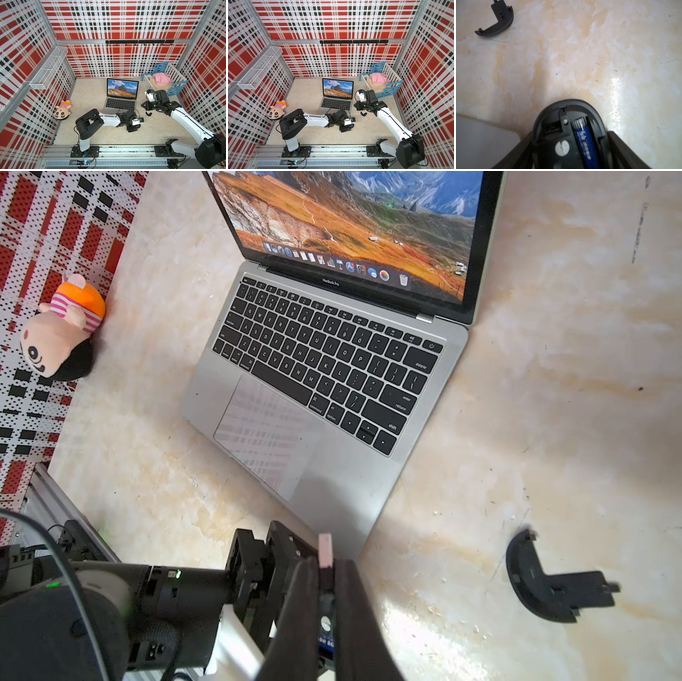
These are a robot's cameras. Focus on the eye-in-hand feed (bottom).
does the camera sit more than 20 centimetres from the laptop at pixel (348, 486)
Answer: yep
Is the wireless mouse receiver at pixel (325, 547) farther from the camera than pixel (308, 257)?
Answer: nope
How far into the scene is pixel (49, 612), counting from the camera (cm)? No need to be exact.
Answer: Depth: 11 centimetres.
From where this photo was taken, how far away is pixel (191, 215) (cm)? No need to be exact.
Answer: 45 centimetres from the camera.
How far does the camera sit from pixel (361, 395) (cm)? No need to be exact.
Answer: It's roughly 27 centimetres from the lens.
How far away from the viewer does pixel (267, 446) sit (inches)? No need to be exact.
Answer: Roughly 12 inches.
